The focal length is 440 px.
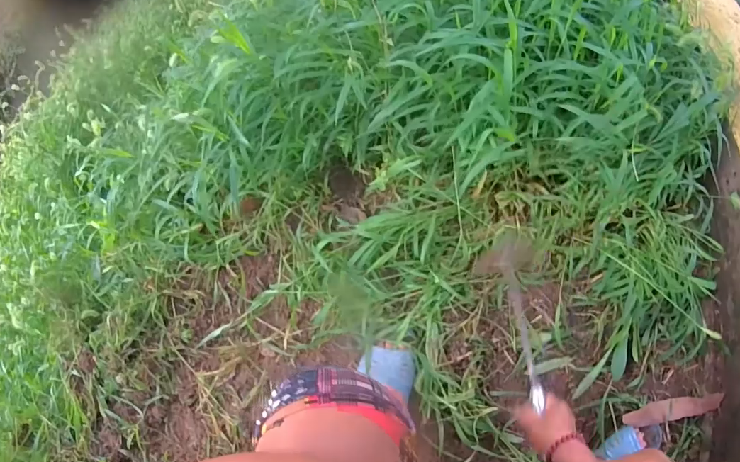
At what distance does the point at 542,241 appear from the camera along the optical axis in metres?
0.69

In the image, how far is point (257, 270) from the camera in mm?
876

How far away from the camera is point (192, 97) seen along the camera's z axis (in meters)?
0.75

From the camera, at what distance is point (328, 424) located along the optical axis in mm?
274

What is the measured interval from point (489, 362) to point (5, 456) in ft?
3.89

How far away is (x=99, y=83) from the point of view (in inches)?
57.94

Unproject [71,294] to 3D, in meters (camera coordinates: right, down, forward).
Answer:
(-0.853, 0.177, 1.033)

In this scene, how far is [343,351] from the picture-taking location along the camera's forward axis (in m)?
0.74

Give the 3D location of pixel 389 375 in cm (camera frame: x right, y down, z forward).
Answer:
(3.3, 23.4, 68.1)

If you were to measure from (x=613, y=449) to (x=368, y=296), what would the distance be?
0.48m

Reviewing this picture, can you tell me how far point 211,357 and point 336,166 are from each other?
474 millimetres

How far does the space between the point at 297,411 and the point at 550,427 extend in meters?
0.37

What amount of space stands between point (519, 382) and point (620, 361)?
17.8 cm

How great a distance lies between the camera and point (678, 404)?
547 millimetres

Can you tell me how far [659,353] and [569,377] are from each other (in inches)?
6.94

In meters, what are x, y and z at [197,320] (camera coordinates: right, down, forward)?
(-0.364, 0.187, 0.859)

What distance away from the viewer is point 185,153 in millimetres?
839

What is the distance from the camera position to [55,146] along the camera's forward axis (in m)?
1.41
